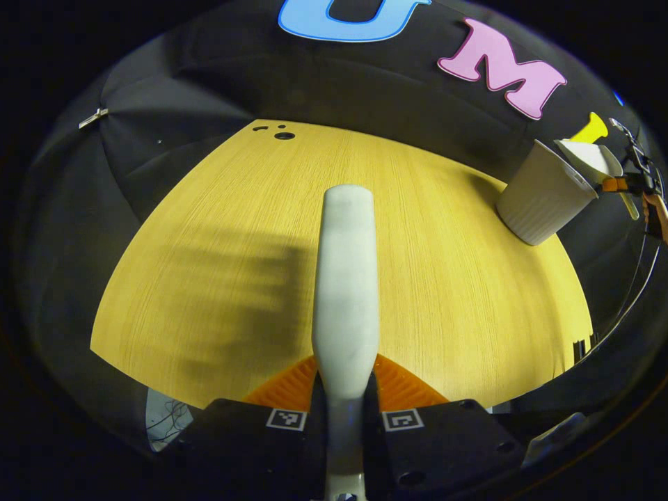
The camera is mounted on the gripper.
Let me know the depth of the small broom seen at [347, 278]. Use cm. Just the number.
12.1
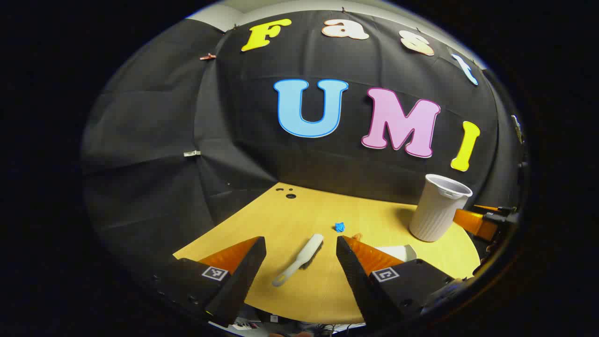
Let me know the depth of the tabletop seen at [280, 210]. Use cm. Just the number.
59.9
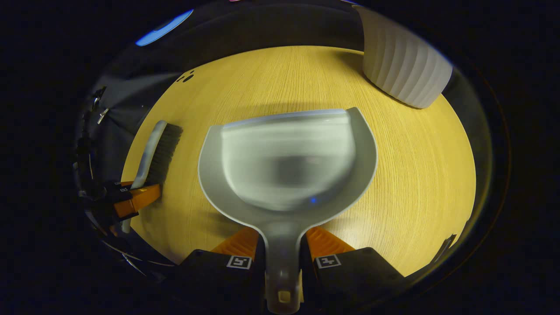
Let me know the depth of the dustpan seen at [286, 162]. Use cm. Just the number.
17.5
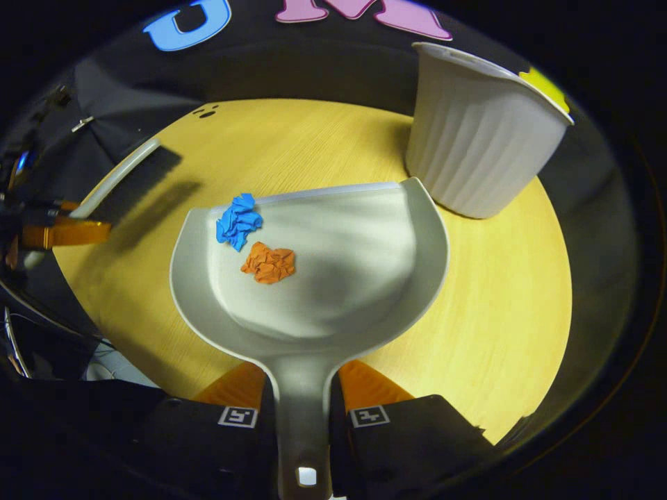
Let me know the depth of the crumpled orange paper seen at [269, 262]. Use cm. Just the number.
17.1
